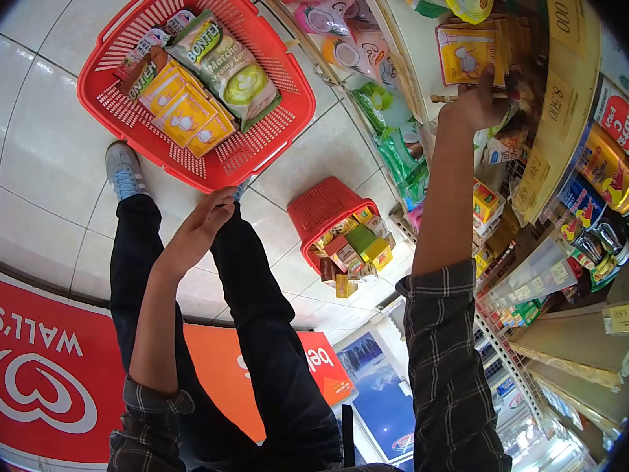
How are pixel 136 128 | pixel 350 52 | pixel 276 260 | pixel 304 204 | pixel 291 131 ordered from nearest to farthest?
1. pixel 136 128
2. pixel 350 52
3. pixel 291 131
4. pixel 304 204
5. pixel 276 260

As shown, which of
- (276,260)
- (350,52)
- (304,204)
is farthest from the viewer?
(276,260)

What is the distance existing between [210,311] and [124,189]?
763 mm

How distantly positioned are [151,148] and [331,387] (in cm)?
156.7

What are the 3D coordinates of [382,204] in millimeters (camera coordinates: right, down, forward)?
(324, -150, 1117)

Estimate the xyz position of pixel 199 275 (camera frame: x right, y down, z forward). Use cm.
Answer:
(-45.2, 15.6, 86.6)

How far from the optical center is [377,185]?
3.305ft

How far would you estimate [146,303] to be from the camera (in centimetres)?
23.4

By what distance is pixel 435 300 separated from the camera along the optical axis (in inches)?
9.56

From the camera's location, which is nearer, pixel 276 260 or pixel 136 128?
pixel 136 128

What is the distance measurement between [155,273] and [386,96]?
1.871 ft

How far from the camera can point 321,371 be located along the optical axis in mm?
1417

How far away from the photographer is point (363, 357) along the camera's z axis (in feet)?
8.208

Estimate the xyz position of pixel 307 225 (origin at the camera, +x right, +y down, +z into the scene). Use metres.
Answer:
(-0.022, -0.033, 0.756)

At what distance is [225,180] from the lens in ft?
1.464

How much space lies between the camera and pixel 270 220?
852 mm

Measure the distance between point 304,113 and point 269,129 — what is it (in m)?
0.087

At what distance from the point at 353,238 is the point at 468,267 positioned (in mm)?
514

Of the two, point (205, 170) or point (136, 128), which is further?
point (205, 170)

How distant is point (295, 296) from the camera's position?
136.1 cm

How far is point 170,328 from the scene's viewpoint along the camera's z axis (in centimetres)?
25.5

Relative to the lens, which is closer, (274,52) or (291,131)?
(274,52)

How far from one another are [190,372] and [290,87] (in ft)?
1.920
